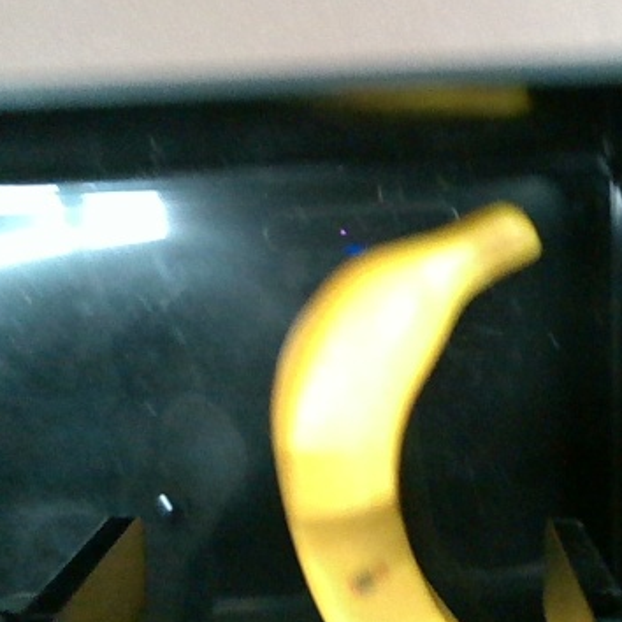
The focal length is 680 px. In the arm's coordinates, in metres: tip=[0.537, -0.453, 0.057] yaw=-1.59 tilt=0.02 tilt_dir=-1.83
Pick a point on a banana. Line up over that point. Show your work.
Banana: at (355, 468)
Where the gripper would land: (347, 521)
Error right in the picture ≈ 0.002 m
Error up in the picture ≈ 0.014 m
Picture right, in the arm's axes = (cos(yaw), sin(yaw)) = (cos(-1.59), sin(-1.59)) = (-0.019, -1.000)
Picture up, in the arm's axes = (-sin(yaw), cos(yaw)) = (1.000, -0.019)
Move = error right × picture right + error up × picture up = 0.002 × (-0.019, -1.000) + 0.014 × (1.000, -0.019) = (0.014, -0.002) m
Target = tip + move = (0.537, -0.453) + (0.014, -0.002) = (0.551, -0.455) m
Distance to move = √(0.014² + (-0.002)²) = 0.014 m
Lined up before moving (within 0.02 m)? 0.014 < 0.02, so yes
